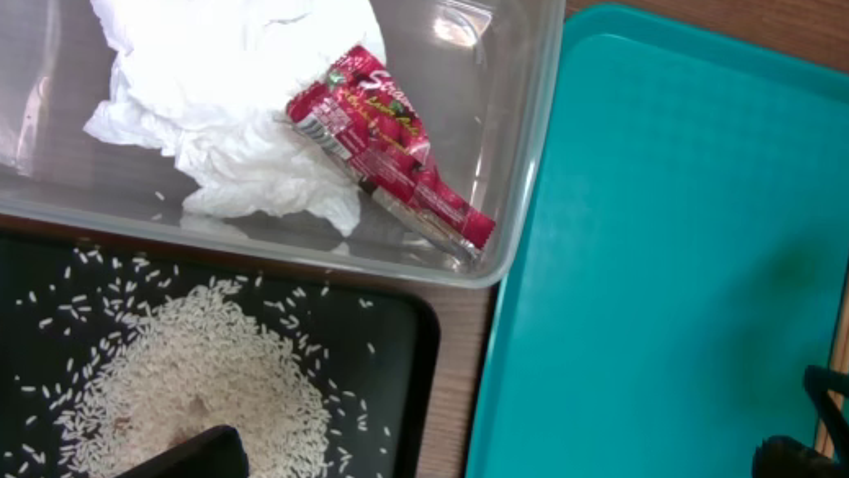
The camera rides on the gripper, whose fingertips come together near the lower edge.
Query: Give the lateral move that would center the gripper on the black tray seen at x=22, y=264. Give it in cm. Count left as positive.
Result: 27.0
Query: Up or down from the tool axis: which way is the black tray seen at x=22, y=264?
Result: down
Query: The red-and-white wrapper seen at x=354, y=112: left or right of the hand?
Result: left
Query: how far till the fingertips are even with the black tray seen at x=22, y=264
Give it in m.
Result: 0.196
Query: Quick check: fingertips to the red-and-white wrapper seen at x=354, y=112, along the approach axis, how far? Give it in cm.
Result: 23.0
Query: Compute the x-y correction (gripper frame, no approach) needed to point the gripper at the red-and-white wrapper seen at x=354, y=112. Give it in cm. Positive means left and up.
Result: (8.1, 2.1)
